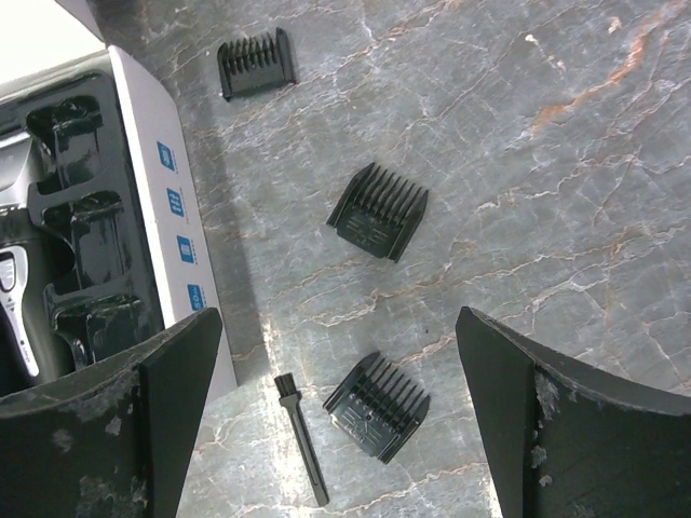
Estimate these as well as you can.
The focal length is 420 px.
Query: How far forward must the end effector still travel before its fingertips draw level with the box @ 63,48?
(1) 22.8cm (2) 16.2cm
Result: 2
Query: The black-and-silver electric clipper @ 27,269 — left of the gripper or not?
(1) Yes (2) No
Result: 1
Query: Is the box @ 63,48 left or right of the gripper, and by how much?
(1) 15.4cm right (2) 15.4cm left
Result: 2
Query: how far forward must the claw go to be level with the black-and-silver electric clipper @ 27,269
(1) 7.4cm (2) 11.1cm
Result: 1
